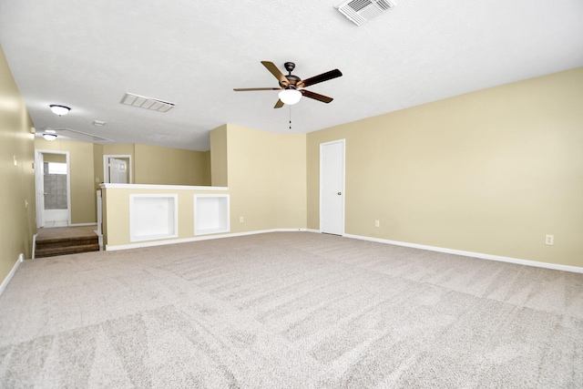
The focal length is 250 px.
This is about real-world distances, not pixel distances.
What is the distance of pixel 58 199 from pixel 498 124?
1155 centimetres

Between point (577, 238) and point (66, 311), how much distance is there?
5507mm

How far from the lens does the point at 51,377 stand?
129cm

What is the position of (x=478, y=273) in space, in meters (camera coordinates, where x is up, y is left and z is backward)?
(-0.97, -2.28, -3.04)

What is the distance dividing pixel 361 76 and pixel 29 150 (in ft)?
20.1

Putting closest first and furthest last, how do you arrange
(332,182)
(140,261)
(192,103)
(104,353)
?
(104,353) → (140,261) → (192,103) → (332,182)

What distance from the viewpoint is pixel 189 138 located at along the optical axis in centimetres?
695

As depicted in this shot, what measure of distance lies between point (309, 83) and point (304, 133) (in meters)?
3.67

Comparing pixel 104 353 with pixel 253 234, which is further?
pixel 253 234

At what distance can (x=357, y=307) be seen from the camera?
2.11m

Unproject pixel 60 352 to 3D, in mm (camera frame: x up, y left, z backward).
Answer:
(-954, 1398, -1511)

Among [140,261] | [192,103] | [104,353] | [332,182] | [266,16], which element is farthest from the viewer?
[332,182]

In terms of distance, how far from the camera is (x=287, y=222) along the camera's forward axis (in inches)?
259

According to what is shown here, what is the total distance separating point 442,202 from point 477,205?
49cm

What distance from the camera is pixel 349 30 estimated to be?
7.97 feet

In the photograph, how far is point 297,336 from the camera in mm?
1680

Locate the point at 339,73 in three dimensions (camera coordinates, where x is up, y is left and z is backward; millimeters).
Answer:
(1244, -491, -2562)

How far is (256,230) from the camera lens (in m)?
6.21

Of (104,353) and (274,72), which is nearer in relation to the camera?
(104,353)

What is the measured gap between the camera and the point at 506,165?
357cm

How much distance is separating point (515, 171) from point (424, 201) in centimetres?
129

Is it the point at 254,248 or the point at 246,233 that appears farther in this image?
the point at 246,233

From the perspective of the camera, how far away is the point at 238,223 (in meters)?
5.91
